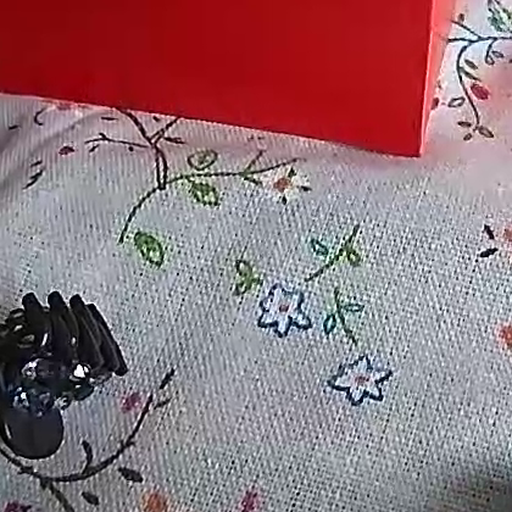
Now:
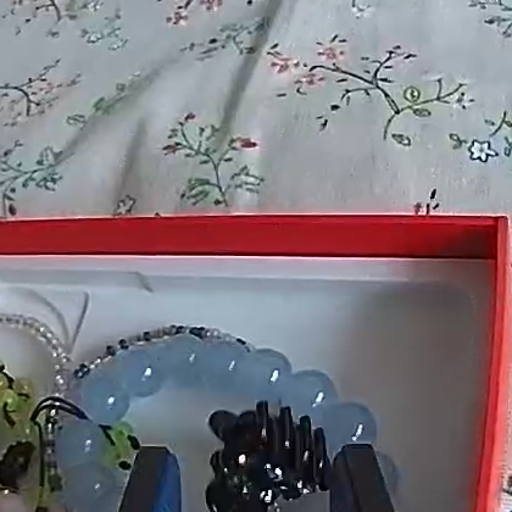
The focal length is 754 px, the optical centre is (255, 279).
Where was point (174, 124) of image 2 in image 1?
out of view
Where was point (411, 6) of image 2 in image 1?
out of view
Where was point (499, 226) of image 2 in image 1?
out of view
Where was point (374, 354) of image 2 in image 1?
out of view
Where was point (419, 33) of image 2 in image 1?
out of view
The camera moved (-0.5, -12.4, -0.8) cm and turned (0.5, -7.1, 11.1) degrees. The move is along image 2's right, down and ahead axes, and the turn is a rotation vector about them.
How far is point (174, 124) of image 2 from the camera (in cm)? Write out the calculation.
Same point in image 1: out of view, so can't triangulate
Depth by eye ≈ 27.3 cm
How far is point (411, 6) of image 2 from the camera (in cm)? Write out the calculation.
Same point in image 1: out of view, so can't triangulate
Depth by eye ≈ 29.3 cm
